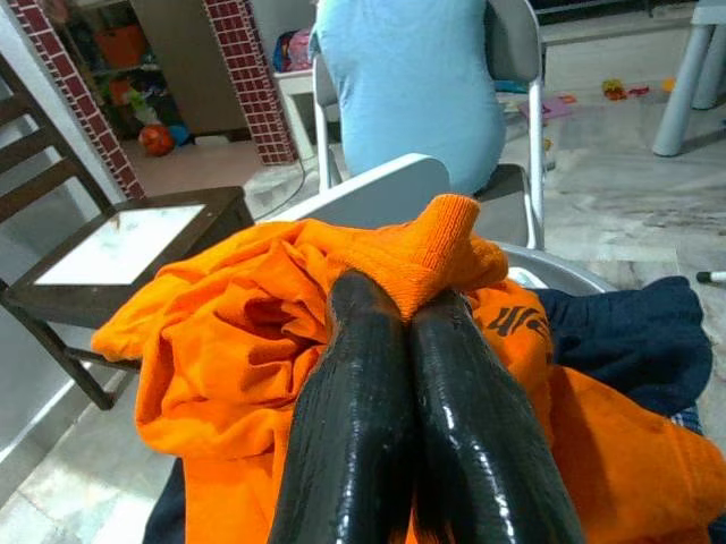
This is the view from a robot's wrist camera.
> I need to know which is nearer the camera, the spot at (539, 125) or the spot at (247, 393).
The spot at (247, 393).
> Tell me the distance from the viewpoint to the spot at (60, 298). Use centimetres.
84 centimeters.
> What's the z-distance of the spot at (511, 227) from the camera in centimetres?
76 centimeters.
